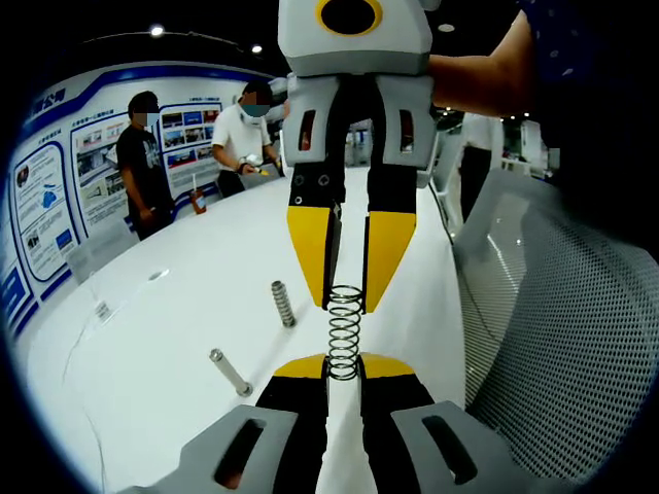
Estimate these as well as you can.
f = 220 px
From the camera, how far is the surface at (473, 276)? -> 0.263 metres
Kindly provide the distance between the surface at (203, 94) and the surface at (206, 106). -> 0.185 metres
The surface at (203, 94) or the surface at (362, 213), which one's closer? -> The surface at (362, 213)
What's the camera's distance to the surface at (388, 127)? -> 0.088 metres
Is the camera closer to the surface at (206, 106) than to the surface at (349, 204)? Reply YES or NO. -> NO
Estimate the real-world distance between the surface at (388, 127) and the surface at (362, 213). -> 0.471 metres
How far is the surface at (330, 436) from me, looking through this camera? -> 0.121 metres
